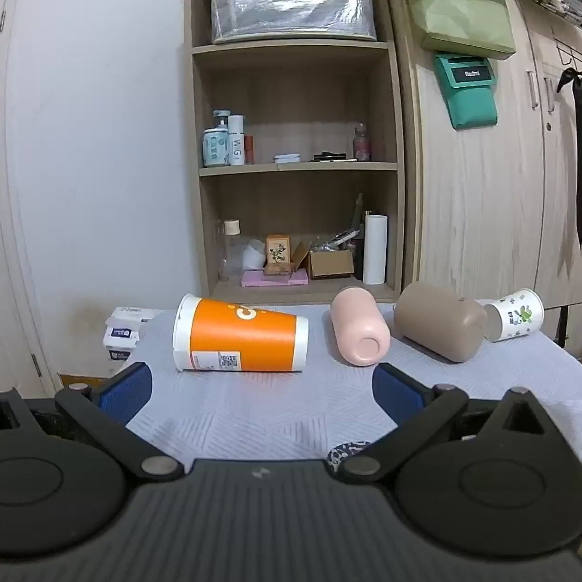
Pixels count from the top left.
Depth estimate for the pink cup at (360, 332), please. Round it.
About 0.36m.
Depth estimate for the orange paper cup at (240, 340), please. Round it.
About 0.35m.
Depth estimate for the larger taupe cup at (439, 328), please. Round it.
About 0.35m.
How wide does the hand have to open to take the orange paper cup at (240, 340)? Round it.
About 0.07m.
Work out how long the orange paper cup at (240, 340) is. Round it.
About 0.14m.
